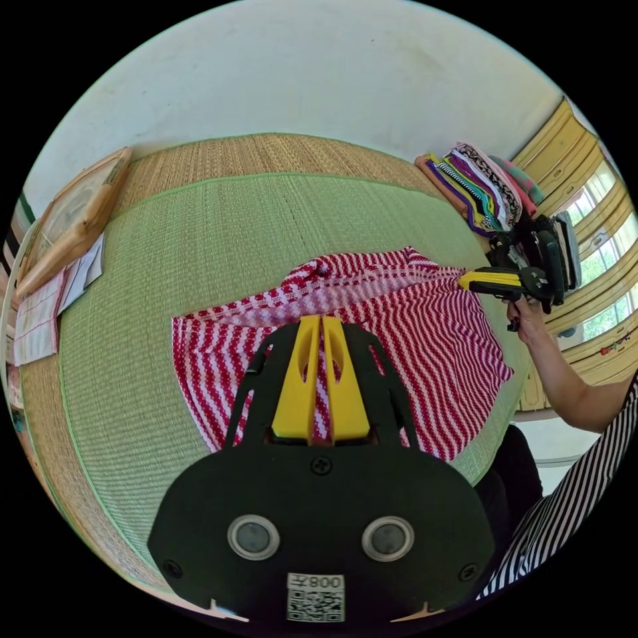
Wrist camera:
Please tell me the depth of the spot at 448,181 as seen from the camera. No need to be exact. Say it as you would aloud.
Sixty centimetres.
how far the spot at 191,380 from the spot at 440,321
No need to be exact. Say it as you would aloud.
Forty-two centimetres.
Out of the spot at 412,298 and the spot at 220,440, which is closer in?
The spot at 220,440.
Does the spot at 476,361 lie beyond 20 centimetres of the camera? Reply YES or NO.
YES.
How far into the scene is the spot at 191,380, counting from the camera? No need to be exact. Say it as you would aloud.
Nineteen centimetres.
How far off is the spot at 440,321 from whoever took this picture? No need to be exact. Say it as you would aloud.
Thirty-two centimetres.
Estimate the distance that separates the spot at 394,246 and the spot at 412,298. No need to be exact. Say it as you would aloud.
Thirteen centimetres.
